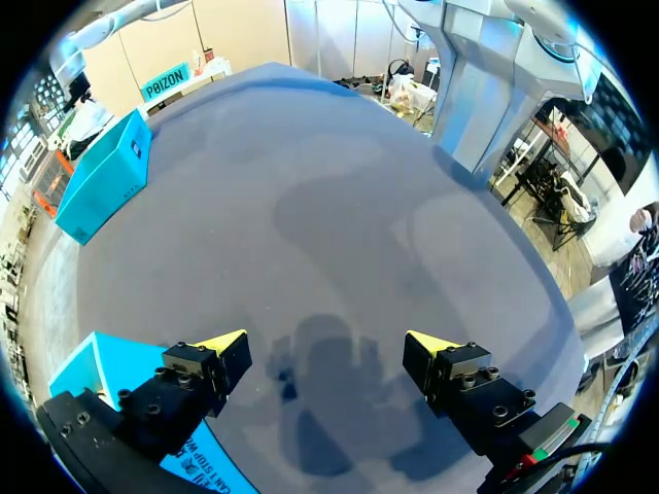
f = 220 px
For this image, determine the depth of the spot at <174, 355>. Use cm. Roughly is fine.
The depth is 6 cm.
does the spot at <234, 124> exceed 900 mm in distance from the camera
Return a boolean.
False
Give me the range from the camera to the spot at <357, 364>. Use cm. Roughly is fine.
I'd say 23 cm.
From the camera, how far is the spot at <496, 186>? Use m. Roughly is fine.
1.38 m.
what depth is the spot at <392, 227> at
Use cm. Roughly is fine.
The camera is 32 cm from the spot at <392, 227>.
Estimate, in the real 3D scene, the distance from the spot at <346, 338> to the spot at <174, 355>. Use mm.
About 216 mm.
